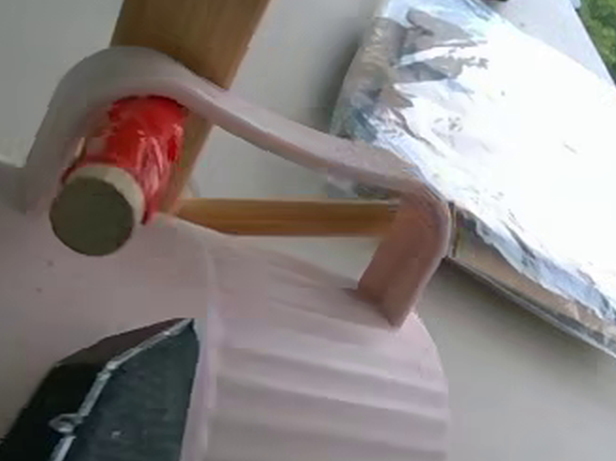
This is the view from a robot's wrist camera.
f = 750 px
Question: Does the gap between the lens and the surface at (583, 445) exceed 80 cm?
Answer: No

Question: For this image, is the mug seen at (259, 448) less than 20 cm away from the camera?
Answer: Yes

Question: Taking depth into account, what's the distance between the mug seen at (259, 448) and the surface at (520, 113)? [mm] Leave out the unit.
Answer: 355

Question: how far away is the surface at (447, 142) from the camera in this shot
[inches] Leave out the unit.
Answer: 15.0

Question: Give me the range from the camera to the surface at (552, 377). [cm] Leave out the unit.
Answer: 34.6

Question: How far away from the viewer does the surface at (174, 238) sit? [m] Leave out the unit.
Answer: 0.136

